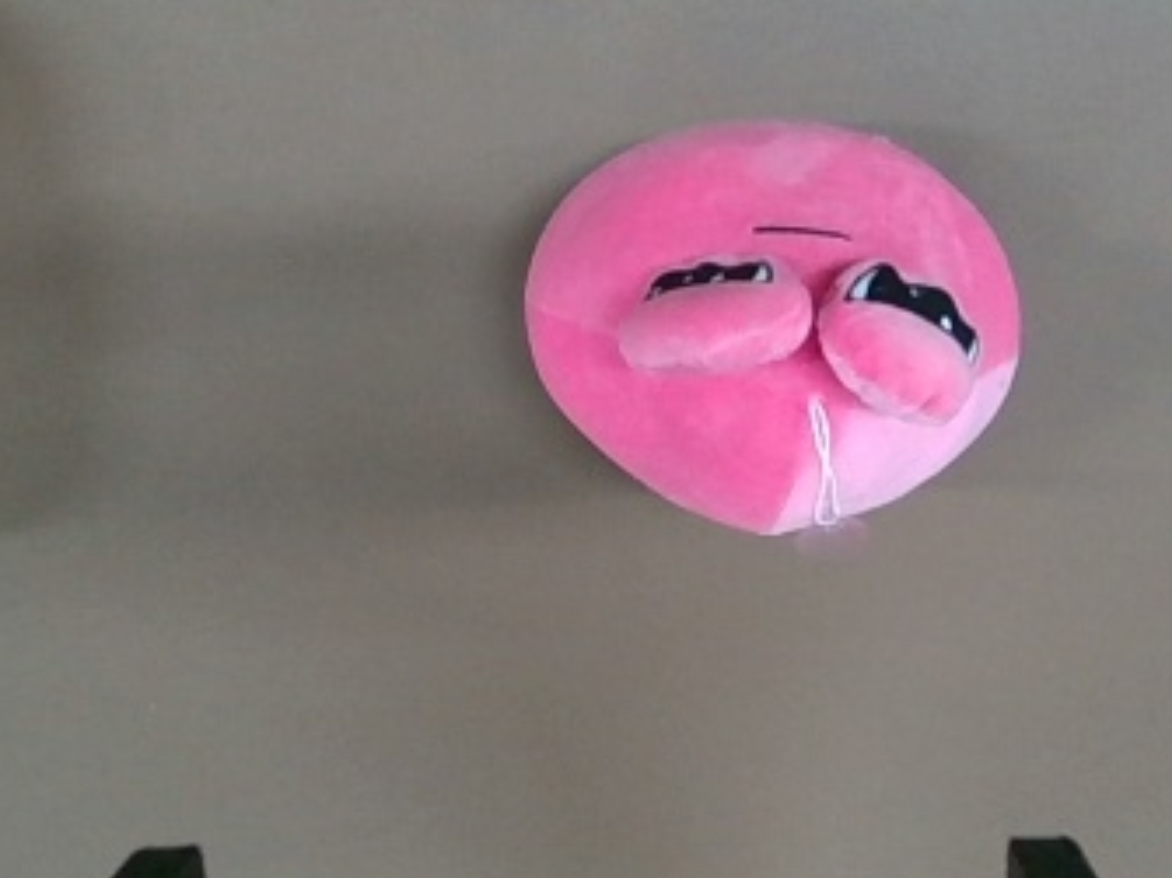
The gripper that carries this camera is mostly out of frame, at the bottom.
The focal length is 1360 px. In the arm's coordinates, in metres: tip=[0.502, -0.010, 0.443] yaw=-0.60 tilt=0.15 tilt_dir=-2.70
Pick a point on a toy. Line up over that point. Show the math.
Toy: at (771, 306)
Where the gripper would land: (716, 364)
Offset right in the image ≈ 0.016 m
Offset up in the image ≈ 0.017 m
Image right, in the arm's axes = (cos(yaw), sin(yaw)) = (cos(-0.60), sin(-0.60)) = (0.825, -0.565)
Image up, in the arm's axes = (-sin(yaw), cos(yaw)) = (0.565, 0.825)
Move = offset right × image right + offset up × image up = 0.016 × (0.825, -0.565) + 0.017 × (0.565, 0.825) = (0.023, 0.005) m
Target = tip + move = (0.502, -0.010) + (0.023, 0.005) = (0.525, -0.005) m
Distance to move = √(0.023² + 0.005²) = 0.024 m
Already lined up (within 0.02 m)? 0.024 ≥ 0.02, so no
